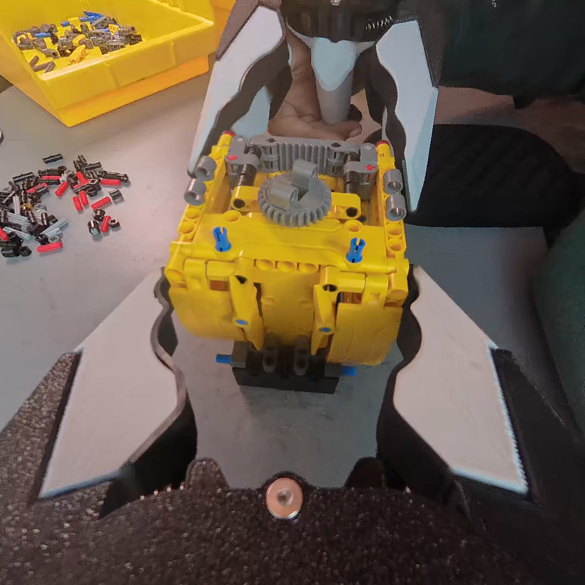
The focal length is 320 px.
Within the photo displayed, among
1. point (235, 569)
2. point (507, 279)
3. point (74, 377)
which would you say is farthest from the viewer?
point (507, 279)

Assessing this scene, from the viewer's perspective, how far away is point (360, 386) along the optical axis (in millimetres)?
188

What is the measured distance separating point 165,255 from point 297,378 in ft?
0.485

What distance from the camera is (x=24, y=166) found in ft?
0.979

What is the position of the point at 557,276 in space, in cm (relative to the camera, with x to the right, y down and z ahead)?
(17.2, -1.0, 20.5)

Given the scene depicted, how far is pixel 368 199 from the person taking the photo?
14.8 centimetres

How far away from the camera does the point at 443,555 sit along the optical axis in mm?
45

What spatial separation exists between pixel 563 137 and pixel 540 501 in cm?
227.7

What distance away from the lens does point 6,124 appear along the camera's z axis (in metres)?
0.338

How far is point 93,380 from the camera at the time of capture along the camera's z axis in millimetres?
77

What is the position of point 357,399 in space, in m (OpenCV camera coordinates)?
(0.038, 0.062, 0.184)

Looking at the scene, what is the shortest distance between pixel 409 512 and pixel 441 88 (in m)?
0.482

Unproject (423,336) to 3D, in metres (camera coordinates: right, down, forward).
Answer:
(0.038, 0.013, 0.092)

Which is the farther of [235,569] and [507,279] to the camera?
[507,279]

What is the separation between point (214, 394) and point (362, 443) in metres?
0.087

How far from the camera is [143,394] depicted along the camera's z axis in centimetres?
7.4

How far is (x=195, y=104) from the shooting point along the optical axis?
369 millimetres

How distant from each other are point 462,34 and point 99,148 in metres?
0.337

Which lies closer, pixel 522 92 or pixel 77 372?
pixel 77 372

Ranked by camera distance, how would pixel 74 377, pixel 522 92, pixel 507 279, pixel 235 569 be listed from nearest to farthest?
1. pixel 235 569
2. pixel 74 377
3. pixel 507 279
4. pixel 522 92

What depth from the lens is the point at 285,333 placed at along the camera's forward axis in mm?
145

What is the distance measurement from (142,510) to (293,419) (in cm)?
13.5
